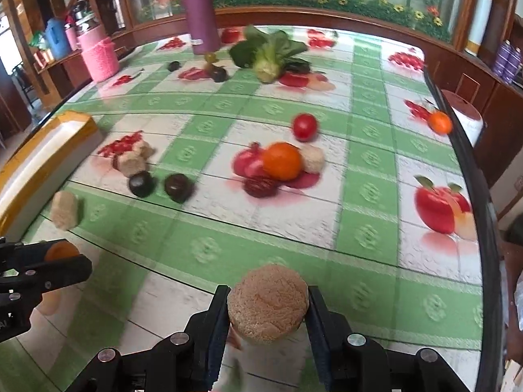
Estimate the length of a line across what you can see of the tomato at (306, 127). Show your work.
True size ≈ 2.7 cm
Endpoints: (291, 127), (318, 127)
Size in the image = 318 - 291 = 27 px
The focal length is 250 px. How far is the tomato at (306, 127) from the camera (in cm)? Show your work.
Depth = focal length · true size / size in the image = 250 · 2.7 / 27 = 25.0 cm
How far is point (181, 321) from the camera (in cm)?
16.3
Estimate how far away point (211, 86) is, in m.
0.334
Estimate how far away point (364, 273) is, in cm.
17.7
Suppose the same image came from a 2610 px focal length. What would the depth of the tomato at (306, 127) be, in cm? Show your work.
Depth = focal length · true size / size in the image = 2610 · 2.7 / 27 = 261.0 cm
